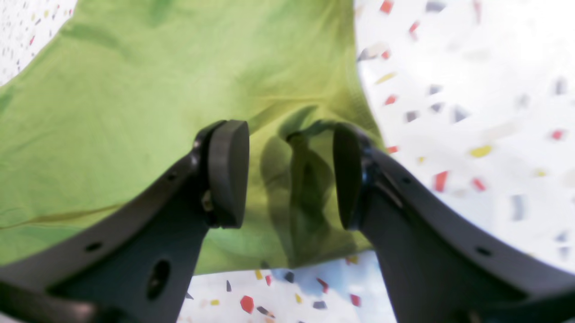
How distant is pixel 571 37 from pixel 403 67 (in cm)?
8.0

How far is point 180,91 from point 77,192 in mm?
171

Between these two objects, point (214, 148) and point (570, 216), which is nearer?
point (214, 148)

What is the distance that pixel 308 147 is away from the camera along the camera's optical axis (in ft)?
0.51

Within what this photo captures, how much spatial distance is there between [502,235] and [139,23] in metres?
0.32

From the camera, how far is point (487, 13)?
0.440 ft

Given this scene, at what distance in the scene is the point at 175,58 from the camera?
20.9cm

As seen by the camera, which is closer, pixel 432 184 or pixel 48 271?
pixel 48 271

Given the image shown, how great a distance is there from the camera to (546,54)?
12.7 centimetres

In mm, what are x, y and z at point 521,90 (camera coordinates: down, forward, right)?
(-39, 132, 127)

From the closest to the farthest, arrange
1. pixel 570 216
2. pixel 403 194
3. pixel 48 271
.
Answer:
pixel 48 271 < pixel 403 194 < pixel 570 216

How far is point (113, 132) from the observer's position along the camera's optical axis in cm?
24.0

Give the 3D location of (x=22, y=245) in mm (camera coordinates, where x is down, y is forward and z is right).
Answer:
(104, 299, -328)

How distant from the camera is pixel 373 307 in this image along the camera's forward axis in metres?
0.17

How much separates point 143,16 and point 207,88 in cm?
9.7

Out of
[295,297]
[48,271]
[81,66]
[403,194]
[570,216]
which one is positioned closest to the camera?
[48,271]

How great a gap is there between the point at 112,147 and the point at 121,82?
6.4 cm

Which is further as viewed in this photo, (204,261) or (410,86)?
(204,261)

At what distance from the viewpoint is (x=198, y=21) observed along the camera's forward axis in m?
0.20

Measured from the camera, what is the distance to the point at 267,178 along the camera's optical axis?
165mm

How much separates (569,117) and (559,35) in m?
0.04

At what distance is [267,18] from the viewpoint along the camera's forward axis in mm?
178

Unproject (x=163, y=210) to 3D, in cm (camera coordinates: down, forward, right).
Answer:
(1.3, 6.8, -3.4)
